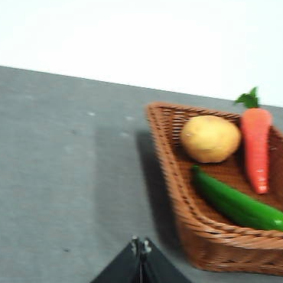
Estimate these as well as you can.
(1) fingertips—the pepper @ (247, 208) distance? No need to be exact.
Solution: 242 millimetres
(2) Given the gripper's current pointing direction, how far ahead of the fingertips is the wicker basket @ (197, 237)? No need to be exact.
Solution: 132 millimetres
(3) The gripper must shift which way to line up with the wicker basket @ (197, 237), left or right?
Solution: Right
